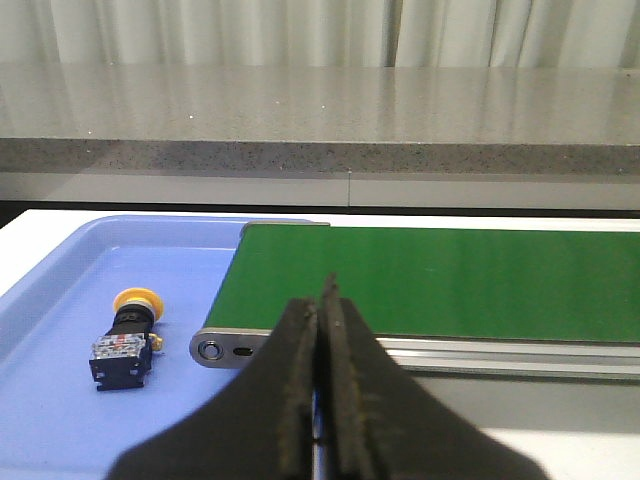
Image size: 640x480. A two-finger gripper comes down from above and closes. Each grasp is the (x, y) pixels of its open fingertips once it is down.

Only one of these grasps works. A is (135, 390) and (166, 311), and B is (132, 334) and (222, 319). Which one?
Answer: A

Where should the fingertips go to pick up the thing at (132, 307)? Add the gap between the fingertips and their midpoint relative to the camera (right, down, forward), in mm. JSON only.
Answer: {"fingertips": [[84, 357], [182, 341]], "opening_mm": 69, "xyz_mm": [-140, 99, 372]}

